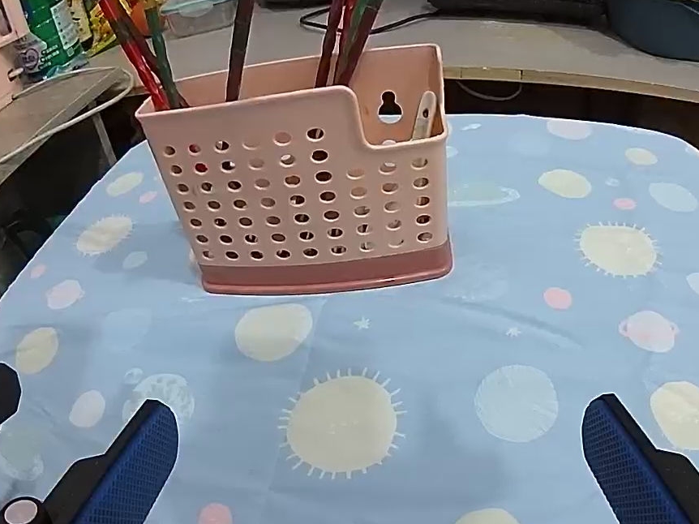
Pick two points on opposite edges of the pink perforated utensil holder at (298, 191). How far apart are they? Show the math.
Actual size ≈ 16.0 cm
Opposite edges: (286, 60), (312, 292)
Size in pixels = √((312 - 286)² + (292 - 60)²) = 233 px
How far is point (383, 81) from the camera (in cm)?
31.4
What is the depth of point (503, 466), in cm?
24.1
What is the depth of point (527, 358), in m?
0.289
